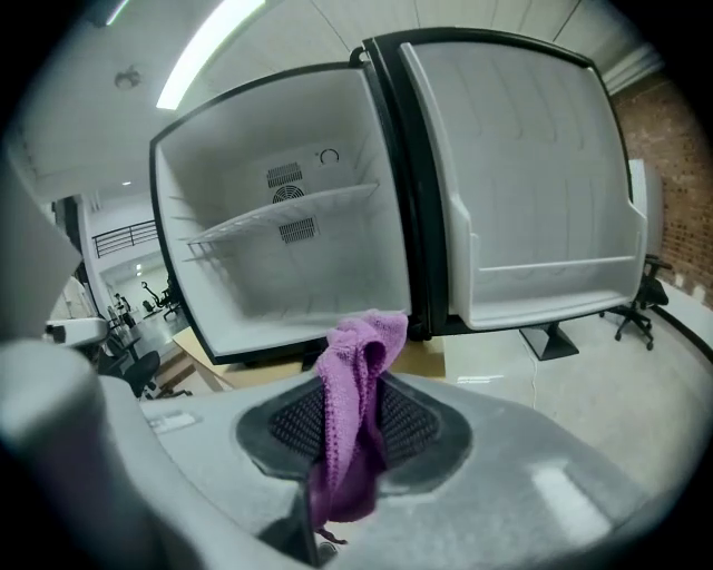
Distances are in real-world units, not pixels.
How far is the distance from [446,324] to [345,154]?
0.439m

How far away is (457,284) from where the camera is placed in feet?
0.583

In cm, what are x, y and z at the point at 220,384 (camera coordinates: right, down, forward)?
(-29.3, 20.8, 26.8)

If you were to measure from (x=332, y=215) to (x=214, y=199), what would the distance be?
11.85 inches

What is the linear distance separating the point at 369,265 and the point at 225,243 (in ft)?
1.231

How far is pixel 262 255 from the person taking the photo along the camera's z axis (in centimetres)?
41.0

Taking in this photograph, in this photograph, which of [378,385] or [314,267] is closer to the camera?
[378,385]

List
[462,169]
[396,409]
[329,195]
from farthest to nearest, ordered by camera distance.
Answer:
[329,195]
[462,169]
[396,409]

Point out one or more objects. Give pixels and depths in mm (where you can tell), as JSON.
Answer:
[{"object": "purple cloth", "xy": [354, 400], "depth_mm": 91}, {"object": "wire shelf", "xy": [279, 217]}, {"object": "small fridge", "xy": [279, 257], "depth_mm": 418}]

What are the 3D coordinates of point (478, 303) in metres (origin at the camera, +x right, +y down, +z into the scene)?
(0.141, 0.020, 0.173)

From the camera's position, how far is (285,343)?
0.870 ft

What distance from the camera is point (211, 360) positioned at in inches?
9.90

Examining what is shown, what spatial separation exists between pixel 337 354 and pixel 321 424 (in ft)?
0.146

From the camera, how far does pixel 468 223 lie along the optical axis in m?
0.139

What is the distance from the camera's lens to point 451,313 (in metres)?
0.202

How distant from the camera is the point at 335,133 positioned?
0.320 meters

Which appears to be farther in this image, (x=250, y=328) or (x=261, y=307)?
(x=261, y=307)

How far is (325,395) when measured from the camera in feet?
0.282
